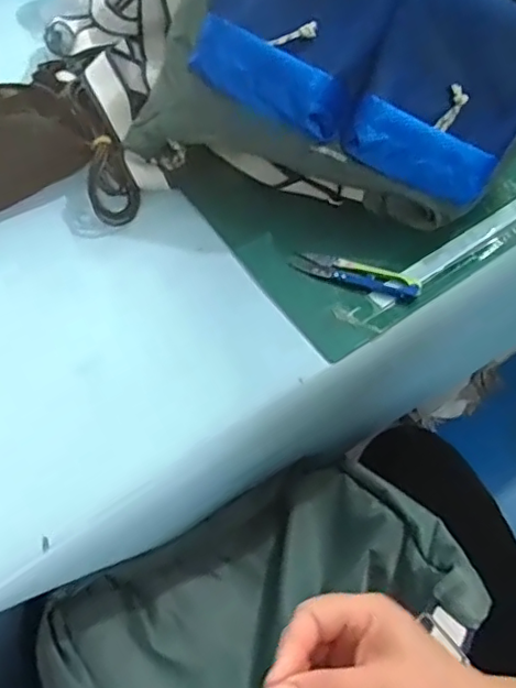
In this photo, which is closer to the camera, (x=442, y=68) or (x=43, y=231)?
(x=442, y=68)

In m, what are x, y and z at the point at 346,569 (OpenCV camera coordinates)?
(0.077, 0.192, 0.549)

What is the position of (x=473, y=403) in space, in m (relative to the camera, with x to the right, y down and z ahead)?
(0.425, 0.116, 1.202)

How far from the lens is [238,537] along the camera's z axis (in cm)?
63.2

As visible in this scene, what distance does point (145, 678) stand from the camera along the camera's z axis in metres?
0.51

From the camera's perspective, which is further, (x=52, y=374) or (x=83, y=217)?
(x=83, y=217)

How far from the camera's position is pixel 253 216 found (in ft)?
1.97

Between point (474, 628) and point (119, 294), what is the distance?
39.7 cm

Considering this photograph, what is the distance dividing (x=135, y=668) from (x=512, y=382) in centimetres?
93.1

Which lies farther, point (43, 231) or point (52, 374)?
point (43, 231)

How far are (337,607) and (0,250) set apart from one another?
0.43 metres

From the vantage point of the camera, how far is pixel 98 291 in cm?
58.6

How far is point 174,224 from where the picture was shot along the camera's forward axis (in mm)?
607

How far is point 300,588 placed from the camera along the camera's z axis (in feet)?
1.84

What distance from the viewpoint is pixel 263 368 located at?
1.755 feet

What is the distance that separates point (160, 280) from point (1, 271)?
14.1 cm

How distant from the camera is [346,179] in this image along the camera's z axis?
57.1 centimetres

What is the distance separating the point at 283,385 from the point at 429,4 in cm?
35.2

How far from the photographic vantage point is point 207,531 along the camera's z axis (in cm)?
64.0

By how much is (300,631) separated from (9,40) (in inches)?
30.60

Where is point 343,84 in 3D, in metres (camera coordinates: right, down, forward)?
(0.076, -0.231, 0.529)
